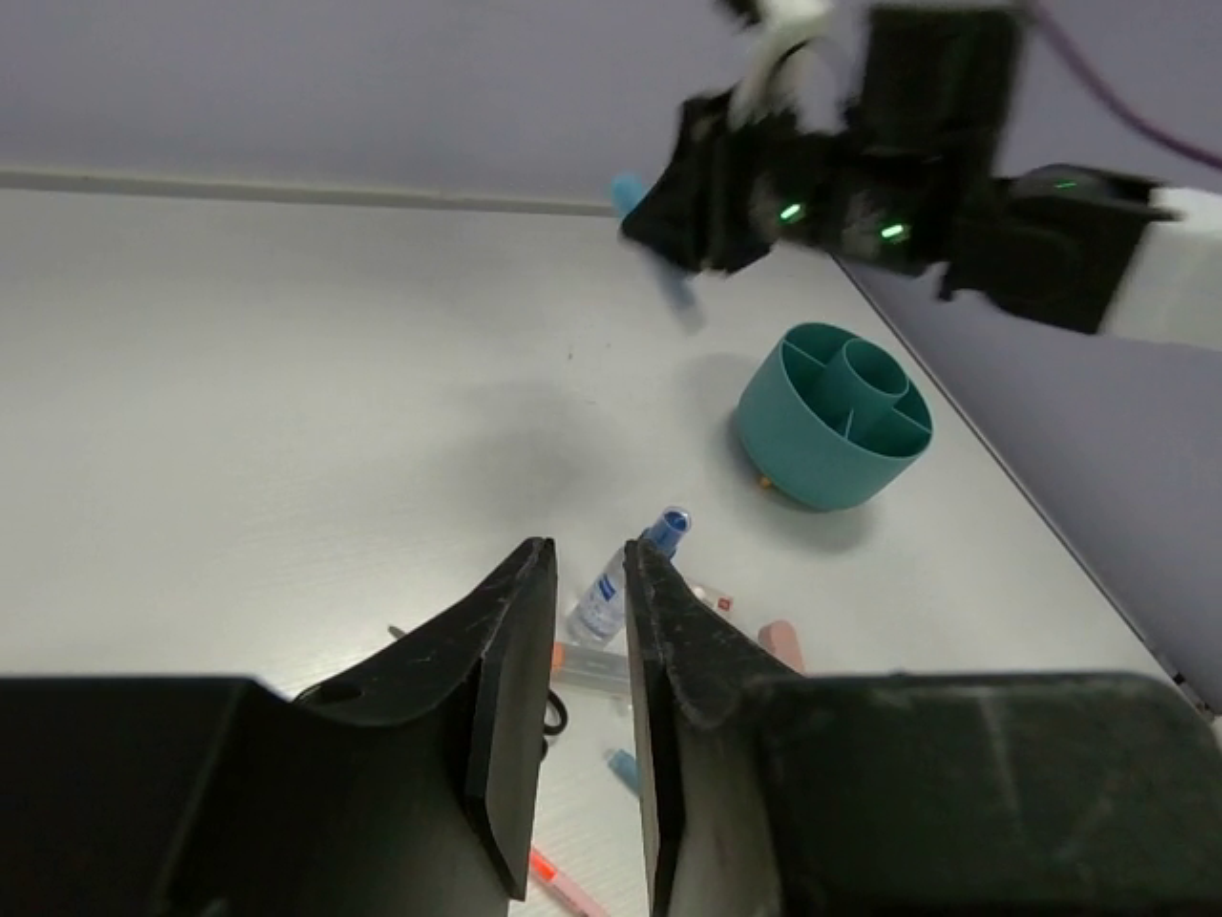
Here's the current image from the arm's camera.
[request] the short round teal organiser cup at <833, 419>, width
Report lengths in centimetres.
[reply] The short round teal organiser cup at <833, 419>: about 13.9 centimetres.
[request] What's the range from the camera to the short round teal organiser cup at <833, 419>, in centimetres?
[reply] Its depth is about 59.7 centimetres.
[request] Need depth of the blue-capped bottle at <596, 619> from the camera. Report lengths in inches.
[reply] Roughly 18.8 inches.
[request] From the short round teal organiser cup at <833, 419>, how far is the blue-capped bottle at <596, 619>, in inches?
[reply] Approximately 10.2 inches.
